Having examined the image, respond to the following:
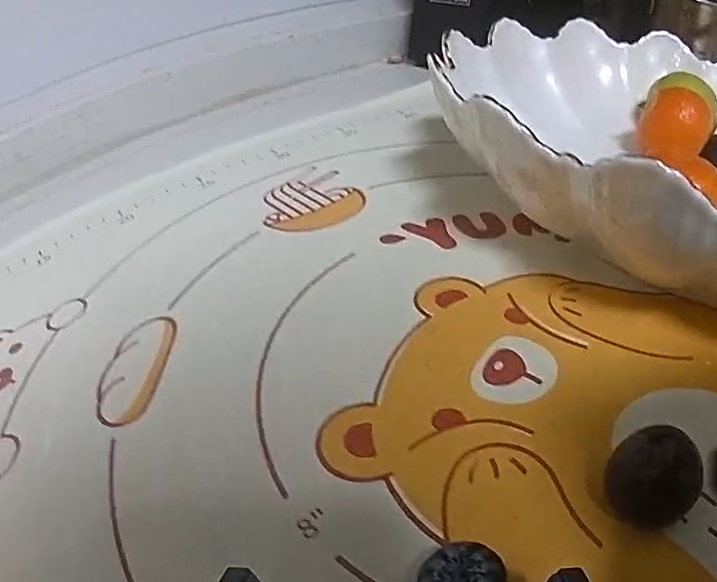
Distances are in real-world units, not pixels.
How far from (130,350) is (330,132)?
0.703ft

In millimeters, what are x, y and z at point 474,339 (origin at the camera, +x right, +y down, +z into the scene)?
(40, 16, 203)

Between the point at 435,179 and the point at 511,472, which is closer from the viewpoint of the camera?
the point at 511,472

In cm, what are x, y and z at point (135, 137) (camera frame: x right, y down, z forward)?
(-16.5, -12.1, 41.3)

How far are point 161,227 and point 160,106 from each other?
17.5 centimetres

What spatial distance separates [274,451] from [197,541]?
36 millimetres

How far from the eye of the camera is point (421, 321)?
0.698 ft

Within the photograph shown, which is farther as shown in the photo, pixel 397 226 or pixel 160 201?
pixel 160 201

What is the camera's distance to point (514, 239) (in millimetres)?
256

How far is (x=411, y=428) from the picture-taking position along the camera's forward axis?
0.565 feet

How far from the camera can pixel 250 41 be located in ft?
1.463

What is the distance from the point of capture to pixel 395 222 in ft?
0.895

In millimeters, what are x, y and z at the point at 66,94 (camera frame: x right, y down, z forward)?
(-207, -151, 374)

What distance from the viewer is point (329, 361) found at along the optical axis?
0.653 ft

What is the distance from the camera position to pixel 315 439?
0.564 ft

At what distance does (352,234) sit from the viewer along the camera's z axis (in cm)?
26.5

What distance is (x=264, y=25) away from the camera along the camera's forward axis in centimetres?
45.3

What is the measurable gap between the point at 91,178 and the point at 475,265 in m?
0.265

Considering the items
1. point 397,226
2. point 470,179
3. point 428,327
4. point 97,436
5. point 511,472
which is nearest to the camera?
point 511,472

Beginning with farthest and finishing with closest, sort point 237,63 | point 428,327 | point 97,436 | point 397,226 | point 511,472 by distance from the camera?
point 237,63 > point 397,226 > point 428,327 > point 97,436 > point 511,472

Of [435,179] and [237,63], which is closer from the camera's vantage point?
[435,179]

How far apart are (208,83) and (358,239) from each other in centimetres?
25.3

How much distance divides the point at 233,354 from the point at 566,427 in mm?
116
